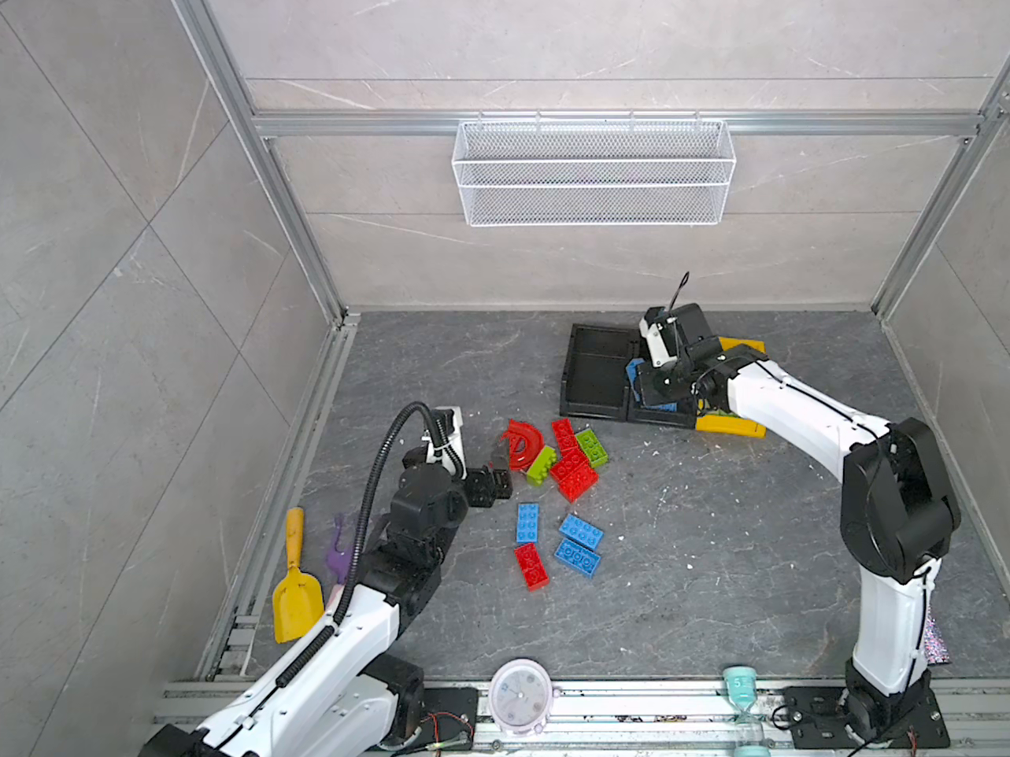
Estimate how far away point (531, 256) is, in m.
1.17
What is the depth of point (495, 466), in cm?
75.5
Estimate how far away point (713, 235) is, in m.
1.13
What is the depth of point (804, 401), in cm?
60.5
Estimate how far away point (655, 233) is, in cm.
112.5
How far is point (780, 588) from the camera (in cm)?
86.3
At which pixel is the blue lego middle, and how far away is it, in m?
(572, 527), 0.905 m
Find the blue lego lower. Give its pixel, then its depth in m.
(582, 558), 0.870 m
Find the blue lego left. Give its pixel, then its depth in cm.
(529, 515), 91.8 cm
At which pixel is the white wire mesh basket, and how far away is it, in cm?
(630, 179), 95.8 cm
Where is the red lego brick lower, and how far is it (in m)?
(532, 566), 0.865 m
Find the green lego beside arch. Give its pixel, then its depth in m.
(545, 460), 0.969 m
